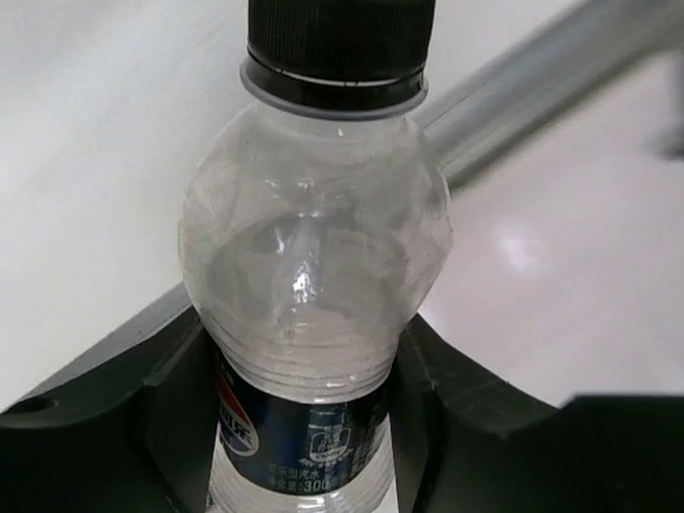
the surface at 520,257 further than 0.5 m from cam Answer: No
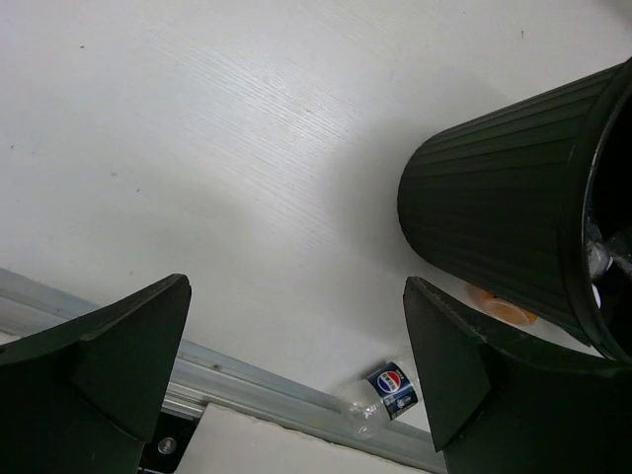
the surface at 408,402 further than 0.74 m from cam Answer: No
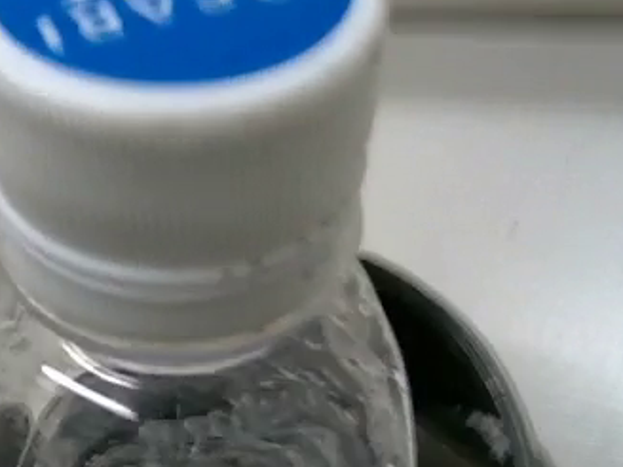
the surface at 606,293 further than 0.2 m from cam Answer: Yes
